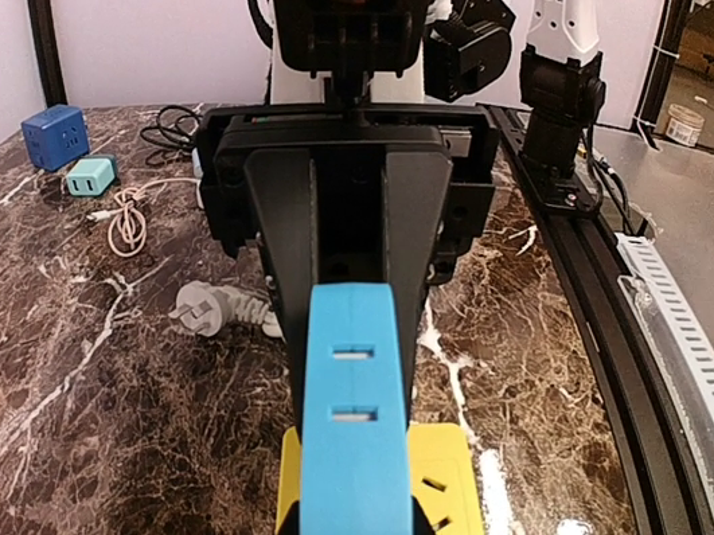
Along the viewing direction, how far away is point 565,510? [meters]

0.203m

Does point 535,63 or point 484,16 sit farther from the camera?

Point 535,63

Tell me how far into the scene point 218,38 sits, measured from the camera. [meters]

0.627m

